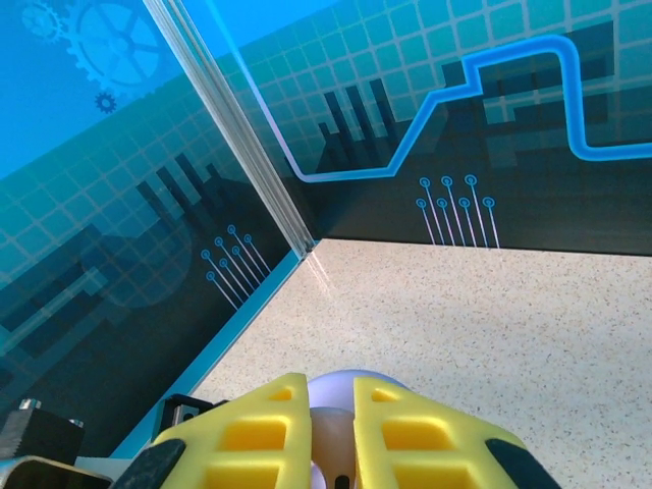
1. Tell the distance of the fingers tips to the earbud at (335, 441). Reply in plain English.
The distance separating the earbud at (335, 441) from the fingertips is 1.1 cm.
